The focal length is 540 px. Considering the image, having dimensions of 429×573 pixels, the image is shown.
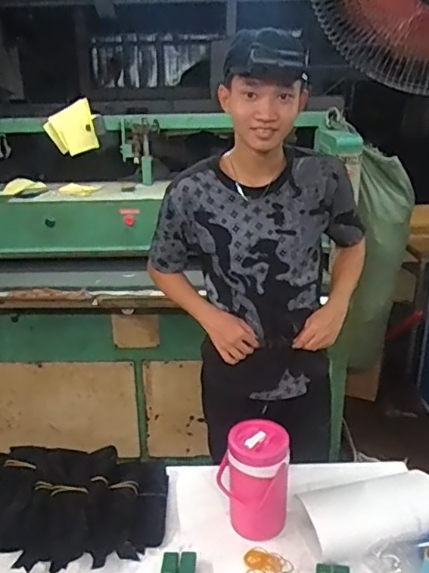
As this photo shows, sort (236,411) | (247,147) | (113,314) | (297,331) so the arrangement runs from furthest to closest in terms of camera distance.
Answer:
(113,314)
(236,411)
(297,331)
(247,147)

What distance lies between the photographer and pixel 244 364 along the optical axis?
1.409 metres

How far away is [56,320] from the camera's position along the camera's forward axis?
7.408ft

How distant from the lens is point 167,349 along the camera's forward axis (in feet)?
7.745

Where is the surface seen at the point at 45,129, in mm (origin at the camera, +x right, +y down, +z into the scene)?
(-713, -662, 2263)

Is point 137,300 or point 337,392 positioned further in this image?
point 337,392

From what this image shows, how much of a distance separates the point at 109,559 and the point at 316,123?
187.0 centimetres

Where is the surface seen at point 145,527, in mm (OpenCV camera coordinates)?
(-162, 564, 1247)

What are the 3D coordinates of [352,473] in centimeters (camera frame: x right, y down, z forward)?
(36.8, 49.6, 143.2)

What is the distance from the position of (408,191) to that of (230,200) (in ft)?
4.592

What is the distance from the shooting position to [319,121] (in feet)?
7.655

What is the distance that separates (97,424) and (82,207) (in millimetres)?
988

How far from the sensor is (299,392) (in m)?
1.395

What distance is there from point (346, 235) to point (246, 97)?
46.9 centimetres

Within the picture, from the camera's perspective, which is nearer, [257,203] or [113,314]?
[257,203]

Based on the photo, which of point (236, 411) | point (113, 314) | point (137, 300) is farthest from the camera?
point (113, 314)

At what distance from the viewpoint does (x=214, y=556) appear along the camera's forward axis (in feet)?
4.002

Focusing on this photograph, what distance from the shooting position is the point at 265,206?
1242 millimetres

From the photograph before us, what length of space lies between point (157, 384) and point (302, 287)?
4.155 ft

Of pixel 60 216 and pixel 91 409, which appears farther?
pixel 91 409

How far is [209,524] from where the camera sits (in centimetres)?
128.9

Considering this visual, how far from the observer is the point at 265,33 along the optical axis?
3.595 ft

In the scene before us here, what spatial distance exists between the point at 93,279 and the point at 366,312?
129.8 centimetres
